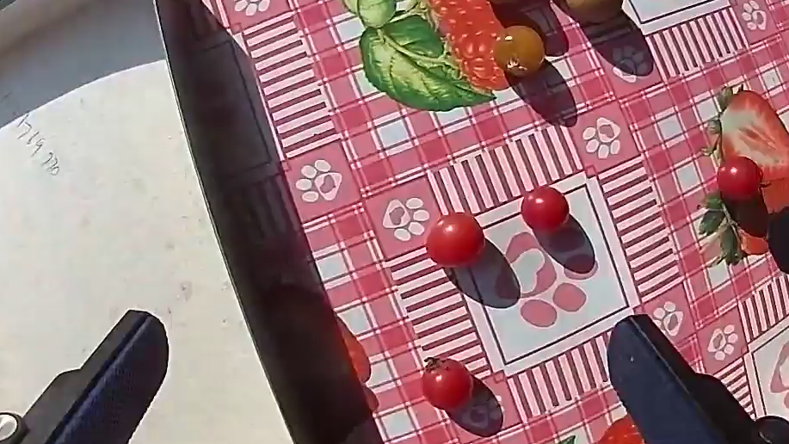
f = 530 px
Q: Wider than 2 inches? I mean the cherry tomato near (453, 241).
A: no
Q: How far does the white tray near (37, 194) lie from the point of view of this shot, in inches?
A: Maybe 8.8 inches.
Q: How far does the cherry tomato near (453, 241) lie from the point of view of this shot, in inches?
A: 8.2 inches from the camera.
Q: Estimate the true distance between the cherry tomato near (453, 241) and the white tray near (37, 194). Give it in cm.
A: They're about 20.1 centimeters apart.
